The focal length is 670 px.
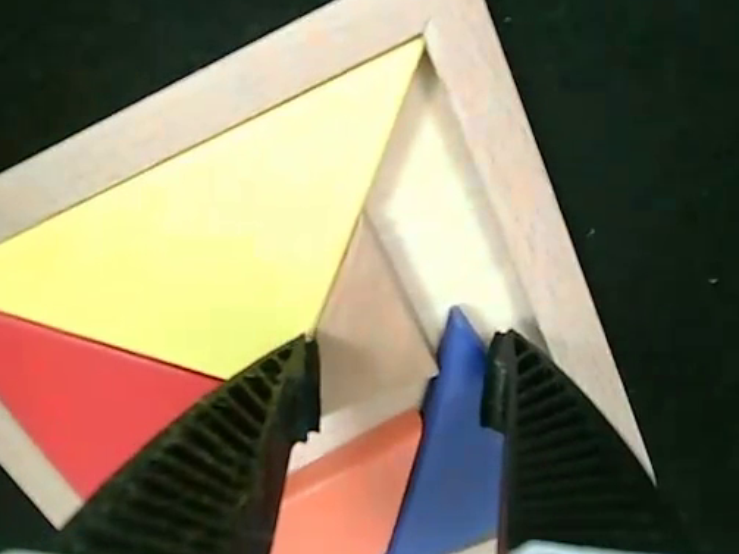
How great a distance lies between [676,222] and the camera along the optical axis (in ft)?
0.41

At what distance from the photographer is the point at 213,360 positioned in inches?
5.33

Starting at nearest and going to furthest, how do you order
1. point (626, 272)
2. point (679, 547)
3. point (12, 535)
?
1. point (679, 547)
2. point (626, 272)
3. point (12, 535)

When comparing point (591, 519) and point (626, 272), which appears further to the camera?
point (626, 272)

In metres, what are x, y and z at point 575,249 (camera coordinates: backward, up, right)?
(-0.128, 0.005, 0.039)

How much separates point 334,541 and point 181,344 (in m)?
0.06

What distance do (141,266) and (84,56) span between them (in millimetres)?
38

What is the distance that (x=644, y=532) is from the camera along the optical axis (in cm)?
8.5

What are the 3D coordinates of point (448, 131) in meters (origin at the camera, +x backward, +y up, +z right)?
(-0.118, 0.026, 0.014)

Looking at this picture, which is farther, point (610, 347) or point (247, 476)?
point (610, 347)

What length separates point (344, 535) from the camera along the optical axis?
15.3cm

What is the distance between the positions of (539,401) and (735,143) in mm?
59

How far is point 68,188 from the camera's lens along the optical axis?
11.8cm

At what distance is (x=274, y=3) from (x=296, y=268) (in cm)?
4.7

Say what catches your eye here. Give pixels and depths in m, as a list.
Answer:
- square wooden tray (503,90): 0.113 m
- large yellow triangle (224,237): 0.124 m
- red triangle (62,384): 0.136 m

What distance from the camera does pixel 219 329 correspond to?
0.434 ft

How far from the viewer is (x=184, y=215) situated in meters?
0.12

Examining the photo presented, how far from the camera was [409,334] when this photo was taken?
134 millimetres
